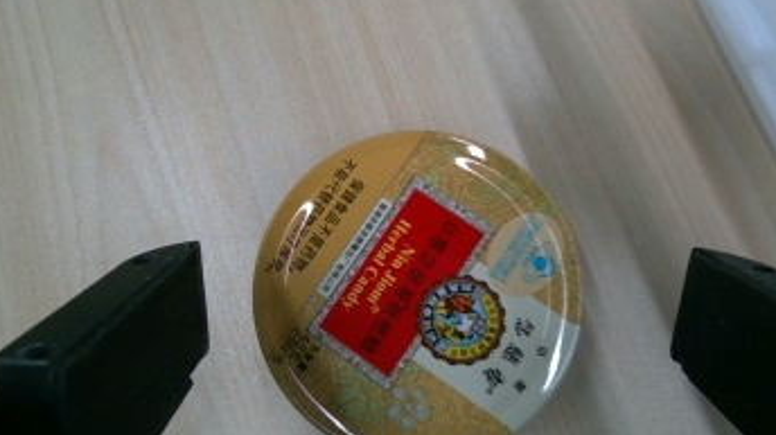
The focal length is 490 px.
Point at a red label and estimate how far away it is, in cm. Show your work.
Location: (427, 242)
Opposite edges: (355, 349), (449, 212)
Apparent size = √((449 - 355)² + (349 - 212)²) = 166 px
Actual size ≈ 3.5 cm
Distance = focal length · actual size / apparent size = 490 · 3.5 / 166 = 10.3 cm
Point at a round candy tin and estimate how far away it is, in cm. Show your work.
Location: (418, 291)
Opposite edges: (301, 180), (534, 413)
Apparent size = √((534 - 301)² + (413 - 180)²) = 330 px
Actual size ≈ 6.9 cm
Distance = focal length · actual size / apparent size = 490 · 6.9 / 330 = 10.2 cm
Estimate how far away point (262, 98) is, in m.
0.139
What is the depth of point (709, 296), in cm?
8.0
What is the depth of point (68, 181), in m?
0.138
